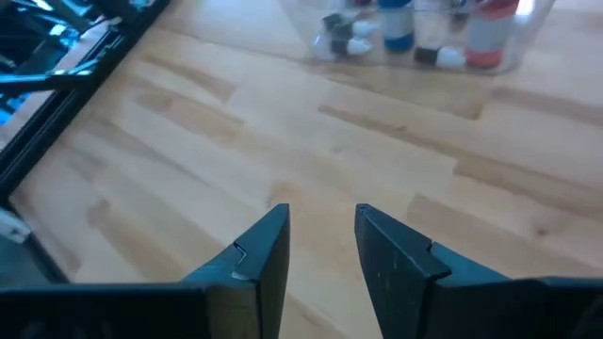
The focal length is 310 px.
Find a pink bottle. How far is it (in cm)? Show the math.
Location: (491, 19)
Endpoints: (468, 26), (508, 36)
Size in the image = sqrt((508 - 468)^2 + (36 - 26)^2) = 41 px
Physical size: about 3.5 cm
Distance from the camera = focal length * physical size / size in the image = 310 * 3.5 / 41 = 26.5 cm
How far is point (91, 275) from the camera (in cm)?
36.6
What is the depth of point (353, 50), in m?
0.368
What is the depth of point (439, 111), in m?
0.300
